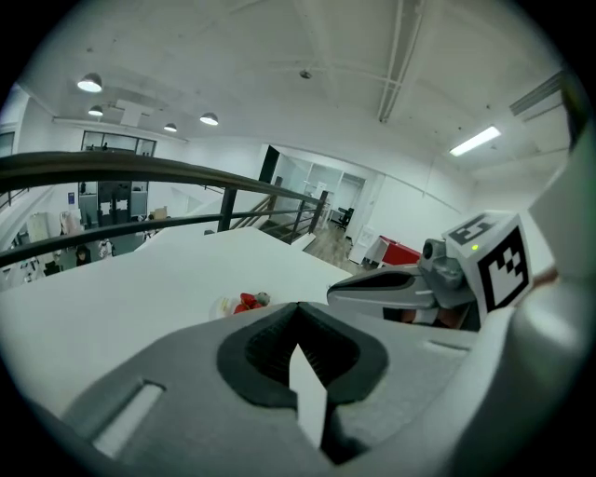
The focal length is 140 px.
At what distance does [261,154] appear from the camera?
13.286 ft

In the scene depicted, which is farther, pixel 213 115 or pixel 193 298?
pixel 213 115

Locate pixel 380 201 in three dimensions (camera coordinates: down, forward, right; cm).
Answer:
(-79.4, 303.6, 200.5)

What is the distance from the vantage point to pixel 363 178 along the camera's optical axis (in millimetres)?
4608

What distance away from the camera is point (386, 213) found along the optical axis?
9.903ft

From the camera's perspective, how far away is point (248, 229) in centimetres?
73.0

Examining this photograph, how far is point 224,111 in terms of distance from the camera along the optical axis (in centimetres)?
368.2

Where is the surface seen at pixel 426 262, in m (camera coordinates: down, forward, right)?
(0.028, 0.111, 0.131)

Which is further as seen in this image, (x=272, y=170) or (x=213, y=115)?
(x=272, y=170)

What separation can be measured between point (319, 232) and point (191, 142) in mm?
6670

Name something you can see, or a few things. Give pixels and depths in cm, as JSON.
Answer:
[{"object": "plate", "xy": [227, 305], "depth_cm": 27.3}, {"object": "strawberry", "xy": [248, 301], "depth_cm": 27.1}]

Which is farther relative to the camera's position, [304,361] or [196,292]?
[196,292]

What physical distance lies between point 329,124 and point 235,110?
3257 mm

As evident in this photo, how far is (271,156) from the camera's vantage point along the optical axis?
4660 mm

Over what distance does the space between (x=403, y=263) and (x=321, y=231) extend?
2972mm

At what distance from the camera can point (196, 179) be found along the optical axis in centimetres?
47.6

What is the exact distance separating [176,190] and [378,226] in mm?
7191

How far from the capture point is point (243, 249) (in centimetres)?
53.0
